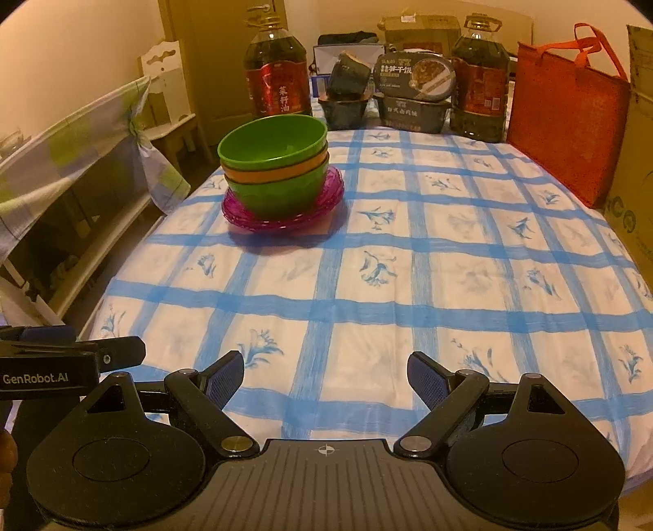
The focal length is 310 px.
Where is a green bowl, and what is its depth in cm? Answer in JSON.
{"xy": [280, 199], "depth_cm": 37.7}
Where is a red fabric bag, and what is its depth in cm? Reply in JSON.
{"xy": [554, 124], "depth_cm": 45.5}
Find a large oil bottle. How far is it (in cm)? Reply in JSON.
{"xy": [481, 61], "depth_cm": 51.2}
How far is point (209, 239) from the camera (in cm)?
44.3
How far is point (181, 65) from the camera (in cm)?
132.4
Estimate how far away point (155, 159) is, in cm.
84.8
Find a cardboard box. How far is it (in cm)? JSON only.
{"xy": [436, 34], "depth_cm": 114.5}
